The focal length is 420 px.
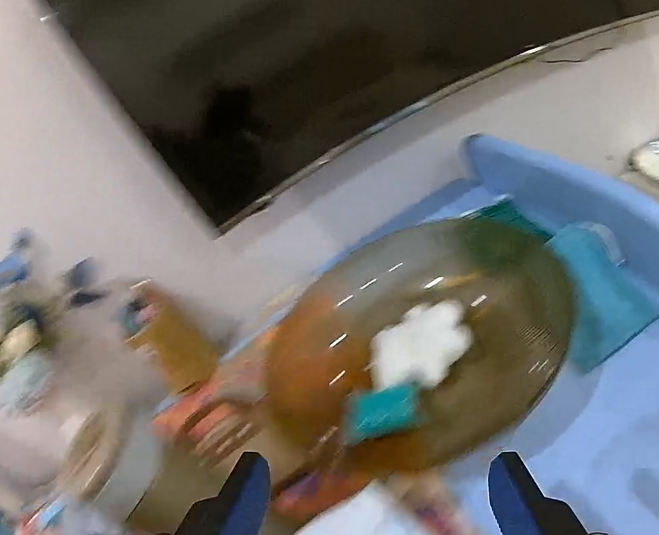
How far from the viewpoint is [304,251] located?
61.2 centimetres

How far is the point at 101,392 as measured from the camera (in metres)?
0.610

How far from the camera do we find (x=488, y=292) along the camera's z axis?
39.3cm

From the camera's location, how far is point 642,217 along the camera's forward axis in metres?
0.280

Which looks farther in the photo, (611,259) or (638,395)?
(611,259)

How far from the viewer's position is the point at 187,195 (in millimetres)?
441

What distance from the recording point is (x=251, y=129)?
42.7cm

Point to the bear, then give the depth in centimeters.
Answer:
(422, 345), 35.9 centimeters

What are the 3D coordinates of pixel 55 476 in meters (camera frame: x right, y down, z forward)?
(-0.570, 0.380, 0.647)

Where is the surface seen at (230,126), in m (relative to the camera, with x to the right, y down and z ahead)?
(-0.104, -0.151, 0.421)

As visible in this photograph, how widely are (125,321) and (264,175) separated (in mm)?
289

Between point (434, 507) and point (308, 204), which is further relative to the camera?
point (308, 204)

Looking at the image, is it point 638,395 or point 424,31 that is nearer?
point 638,395

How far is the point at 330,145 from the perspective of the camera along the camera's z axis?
0.454 meters

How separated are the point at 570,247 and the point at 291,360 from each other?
0.910ft

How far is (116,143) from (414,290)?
40.9 centimetres

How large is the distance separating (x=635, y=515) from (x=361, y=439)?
0.716 ft

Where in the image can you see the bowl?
(517, 393)

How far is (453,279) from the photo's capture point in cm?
42.2
